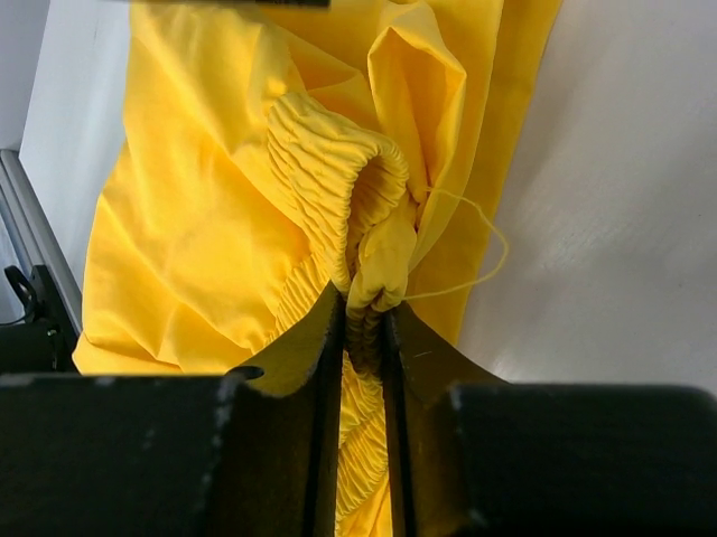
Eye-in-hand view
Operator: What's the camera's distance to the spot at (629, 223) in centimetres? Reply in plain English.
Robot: 15.3 centimeters or so.
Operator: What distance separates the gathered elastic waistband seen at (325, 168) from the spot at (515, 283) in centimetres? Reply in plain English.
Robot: ~8.8 centimeters
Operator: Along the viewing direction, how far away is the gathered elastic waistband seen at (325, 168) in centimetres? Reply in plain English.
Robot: I'd say 14.5 centimeters.
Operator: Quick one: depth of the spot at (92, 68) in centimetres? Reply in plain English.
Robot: About 42.1 centimeters from the camera.
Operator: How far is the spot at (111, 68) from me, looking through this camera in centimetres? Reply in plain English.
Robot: Its depth is about 39.6 centimeters.
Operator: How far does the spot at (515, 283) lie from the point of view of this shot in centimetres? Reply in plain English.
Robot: 17.5 centimeters.
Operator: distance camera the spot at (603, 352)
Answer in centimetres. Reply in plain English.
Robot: Close to 15.5 centimeters.
